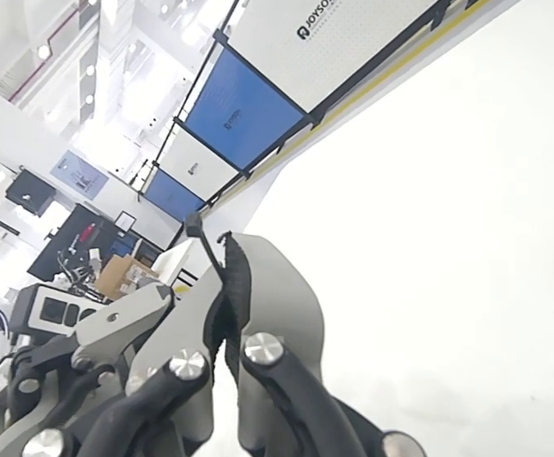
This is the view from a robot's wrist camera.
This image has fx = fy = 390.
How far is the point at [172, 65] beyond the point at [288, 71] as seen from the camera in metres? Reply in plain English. by 2.859 metres
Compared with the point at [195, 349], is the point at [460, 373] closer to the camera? No
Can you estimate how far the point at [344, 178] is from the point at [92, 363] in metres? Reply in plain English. Straight line: 0.372 metres.
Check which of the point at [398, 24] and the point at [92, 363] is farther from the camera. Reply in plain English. The farther one is the point at [398, 24].
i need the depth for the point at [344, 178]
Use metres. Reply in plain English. The camera is 0.465 metres from the point at [344, 178].
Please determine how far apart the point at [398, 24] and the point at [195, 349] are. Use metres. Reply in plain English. Roughly 2.664 metres in a straight line.
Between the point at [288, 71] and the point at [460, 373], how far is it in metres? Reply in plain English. 2.952 metres or so.
